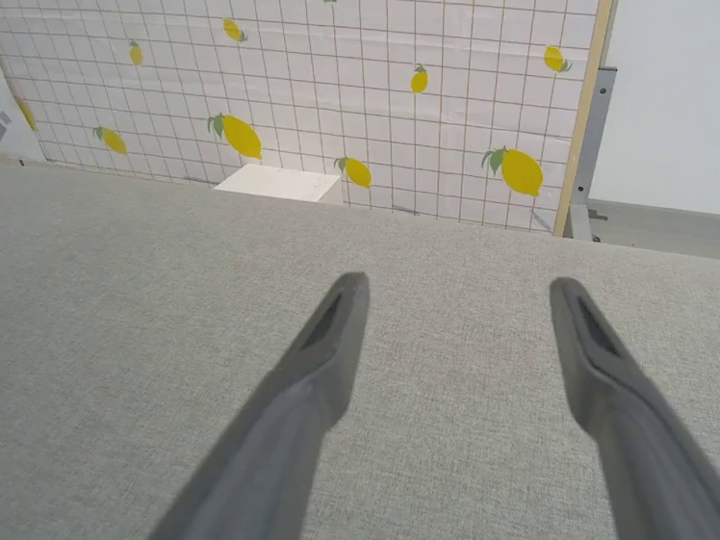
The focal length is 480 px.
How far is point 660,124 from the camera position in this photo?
878 millimetres

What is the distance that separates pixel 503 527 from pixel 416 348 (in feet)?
0.373

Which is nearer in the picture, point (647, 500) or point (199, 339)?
point (647, 500)

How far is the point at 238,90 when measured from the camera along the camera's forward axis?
38.84 inches

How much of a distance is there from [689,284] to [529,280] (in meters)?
0.129

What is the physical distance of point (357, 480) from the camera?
0.757 ft

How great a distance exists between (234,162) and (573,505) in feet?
3.365

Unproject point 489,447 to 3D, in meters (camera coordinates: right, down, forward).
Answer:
(0.065, 0.090, 0.237)

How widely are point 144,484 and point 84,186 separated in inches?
15.30

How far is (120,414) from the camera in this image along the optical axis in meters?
0.276

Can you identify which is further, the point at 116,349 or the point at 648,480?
the point at 116,349

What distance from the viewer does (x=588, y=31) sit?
69.1 cm

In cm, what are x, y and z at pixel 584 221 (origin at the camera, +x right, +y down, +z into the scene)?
(48.4, -10.3, 95.9)

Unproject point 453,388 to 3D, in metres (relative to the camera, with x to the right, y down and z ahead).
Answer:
(0.054, 0.067, 0.268)

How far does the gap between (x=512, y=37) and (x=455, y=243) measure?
1.728ft

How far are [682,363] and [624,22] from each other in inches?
31.83

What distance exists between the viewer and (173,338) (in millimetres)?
318

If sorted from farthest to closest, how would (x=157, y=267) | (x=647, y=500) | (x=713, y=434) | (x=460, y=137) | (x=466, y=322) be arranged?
1. (x=460, y=137)
2. (x=157, y=267)
3. (x=466, y=322)
4. (x=713, y=434)
5. (x=647, y=500)

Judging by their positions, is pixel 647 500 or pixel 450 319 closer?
pixel 647 500

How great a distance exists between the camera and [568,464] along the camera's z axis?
224 millimetres

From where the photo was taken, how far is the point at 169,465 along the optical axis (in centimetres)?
24.8

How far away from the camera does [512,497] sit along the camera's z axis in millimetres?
215

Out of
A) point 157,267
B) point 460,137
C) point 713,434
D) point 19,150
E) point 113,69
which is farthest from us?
point 19,150
